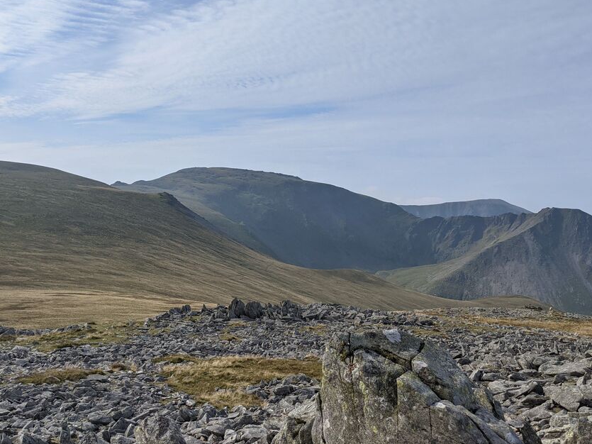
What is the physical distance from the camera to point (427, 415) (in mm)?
11001

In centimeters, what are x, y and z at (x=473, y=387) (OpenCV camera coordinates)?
(445, 416, 1301)

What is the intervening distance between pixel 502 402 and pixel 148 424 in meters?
17.9

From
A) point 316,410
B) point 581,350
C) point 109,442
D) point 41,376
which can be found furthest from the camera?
point 581,350

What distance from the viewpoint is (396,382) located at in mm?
11658

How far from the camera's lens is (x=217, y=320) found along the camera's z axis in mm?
63327

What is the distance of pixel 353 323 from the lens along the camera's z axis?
6716 centimetres

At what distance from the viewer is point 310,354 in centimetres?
4542

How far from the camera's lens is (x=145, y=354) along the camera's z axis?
142 feet

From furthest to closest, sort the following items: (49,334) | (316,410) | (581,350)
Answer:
(49,334), (581,350), (316,410)

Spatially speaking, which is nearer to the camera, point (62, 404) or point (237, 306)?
point (62, 404)

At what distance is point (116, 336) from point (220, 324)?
12396mm

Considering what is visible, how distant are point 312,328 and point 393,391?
51.2 meters

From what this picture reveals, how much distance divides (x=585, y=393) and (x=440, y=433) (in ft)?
54.4

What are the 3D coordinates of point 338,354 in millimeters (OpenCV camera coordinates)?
(1064, 3273, 13113)

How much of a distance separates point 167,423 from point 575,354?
34939mm

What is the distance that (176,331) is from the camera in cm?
5564

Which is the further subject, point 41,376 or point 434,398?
point 41,376

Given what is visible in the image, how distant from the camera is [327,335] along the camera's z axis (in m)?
56.2

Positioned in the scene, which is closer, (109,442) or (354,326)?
(109,442)

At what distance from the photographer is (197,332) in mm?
56234

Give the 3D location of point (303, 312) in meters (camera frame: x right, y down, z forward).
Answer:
(1.17, 12.39, 72.90)

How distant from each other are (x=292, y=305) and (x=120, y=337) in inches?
1090
